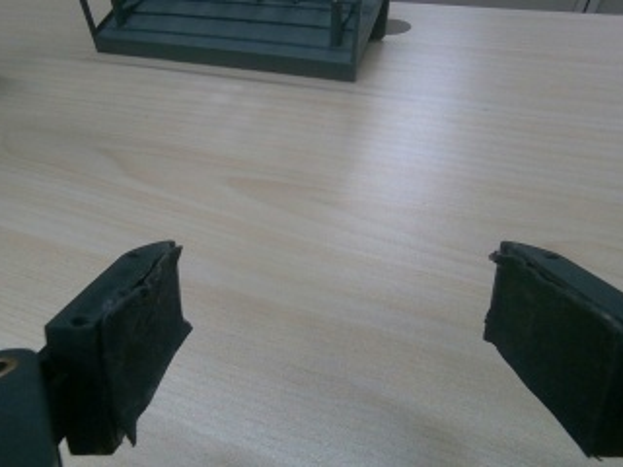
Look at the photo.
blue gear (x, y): Can't see any blue gear
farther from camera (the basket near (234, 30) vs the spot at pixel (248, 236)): The basket near (234, 30)
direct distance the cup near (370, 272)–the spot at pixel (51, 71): Cup not visible
